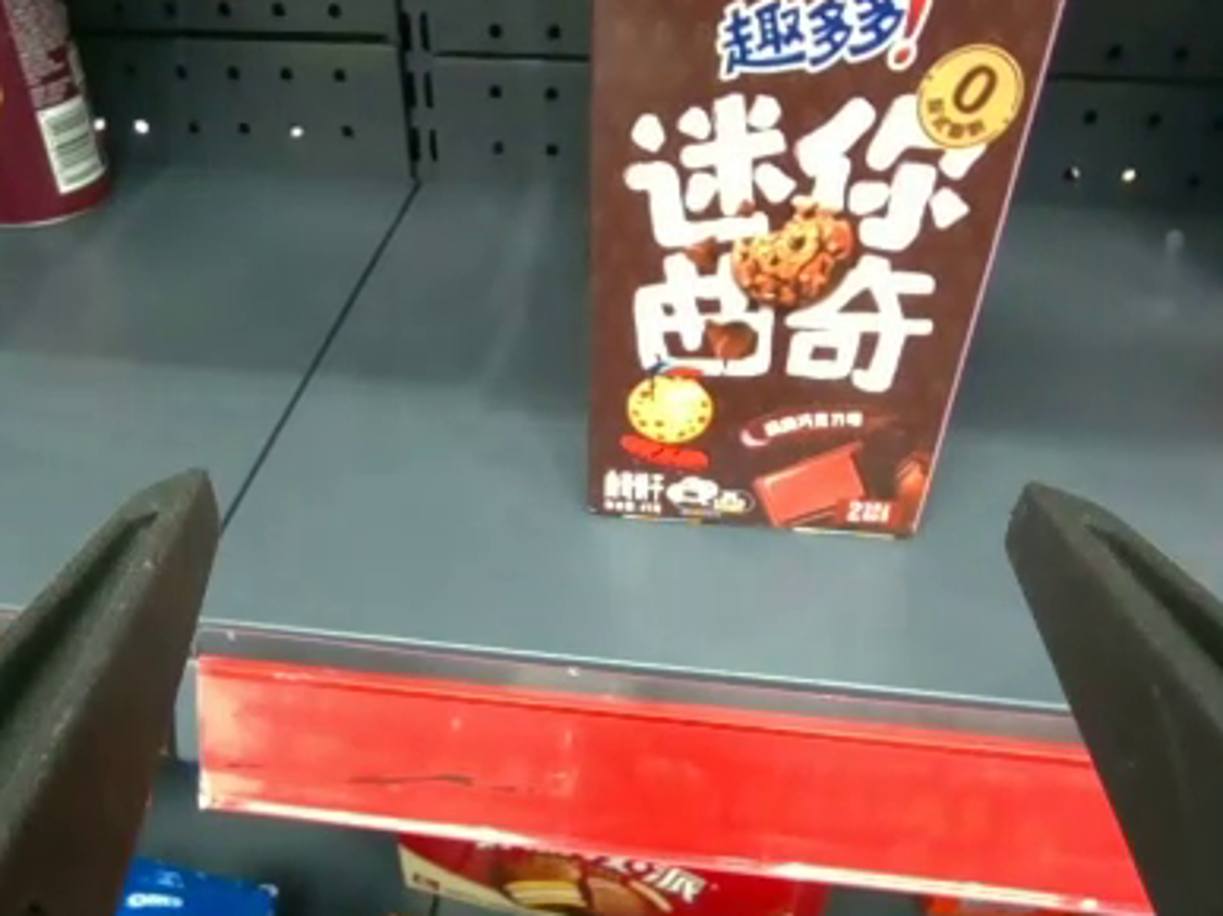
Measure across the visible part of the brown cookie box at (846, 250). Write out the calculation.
Actual span ≈ 8.3 cm
Edges: (591, 249), (989, 252)
Apparent span = √((989 - 591)² + (252 - 249)²) = 398 px
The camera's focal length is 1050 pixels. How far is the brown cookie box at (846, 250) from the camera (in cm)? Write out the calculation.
Distance = focal length × actual span / apparent span = 1050 × 8.3 / 398 = 21.9 cm
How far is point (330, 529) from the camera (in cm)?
28.0
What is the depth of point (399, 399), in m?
0.32
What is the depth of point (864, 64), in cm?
19.4
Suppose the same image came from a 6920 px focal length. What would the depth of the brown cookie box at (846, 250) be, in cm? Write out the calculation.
Distance = focal length × actual span / apparent span = 6920 × 8.3 / 398 = 144.3 cm
